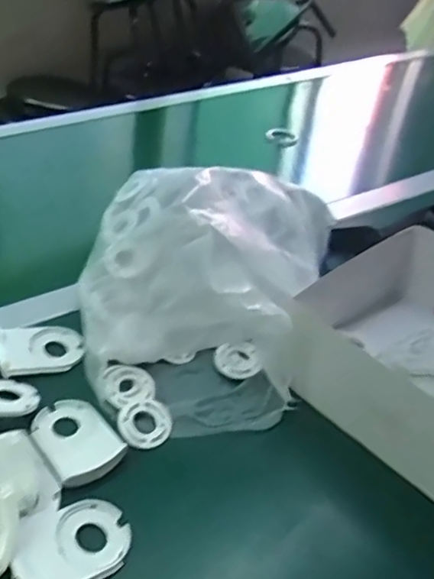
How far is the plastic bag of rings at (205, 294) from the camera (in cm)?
56.2
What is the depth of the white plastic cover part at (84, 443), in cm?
47.7
